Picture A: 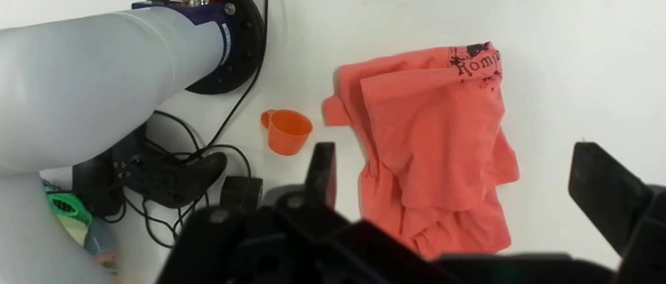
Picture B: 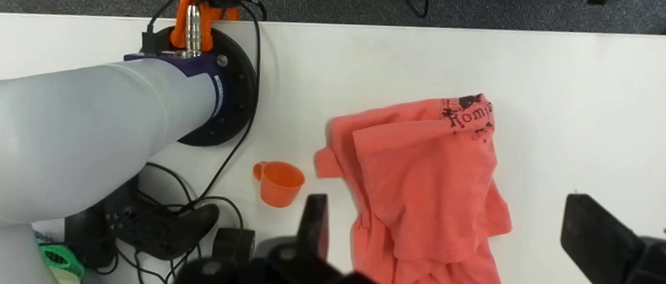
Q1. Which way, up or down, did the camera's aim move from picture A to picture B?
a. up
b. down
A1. a

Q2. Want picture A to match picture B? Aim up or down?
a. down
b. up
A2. b

